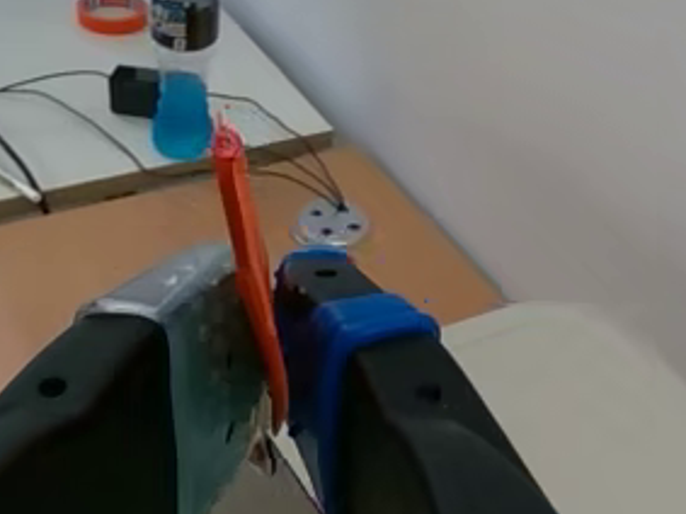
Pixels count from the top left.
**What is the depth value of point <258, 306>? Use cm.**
About 11.9 cm.

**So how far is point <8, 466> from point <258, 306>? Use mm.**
About 47 mm.

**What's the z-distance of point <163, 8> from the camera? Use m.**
About 0.933 m.

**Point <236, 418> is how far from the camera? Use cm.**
About 12.3 cm.

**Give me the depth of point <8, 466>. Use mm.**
About 77 mm.

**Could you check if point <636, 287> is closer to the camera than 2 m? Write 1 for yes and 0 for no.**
1

